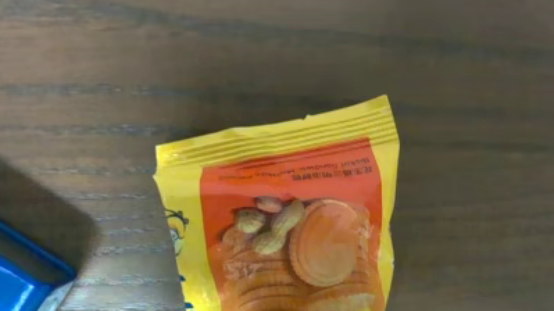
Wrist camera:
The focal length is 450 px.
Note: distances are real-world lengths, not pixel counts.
[request] Checking: how far is the spot at pixel (295, 99) from the spot at pixel (188, 13)? Roughly is fine.
[reply] 4 cm.
[request] Depth of the spot at pixel (543, 97) from the viewer? Roughly is fine.
[reply] 14 cm.
[request] Of the two, the spot at pixel (295, 99) and the spot at pixel (206, 268), which is closest to the camera?
[reply] The spot at pixel (206, 268).
[request] Which of these two is further from the camera: the spot at pixel (11, 307), the spot at pixel (188, 13)?
[reply] The spot at pixel (188, 13).
[request] How far are the spot at pixel (11, 307) and the spot at pixel (543, 97) from each other? Roughly is fine.
[reply] 16 cm.
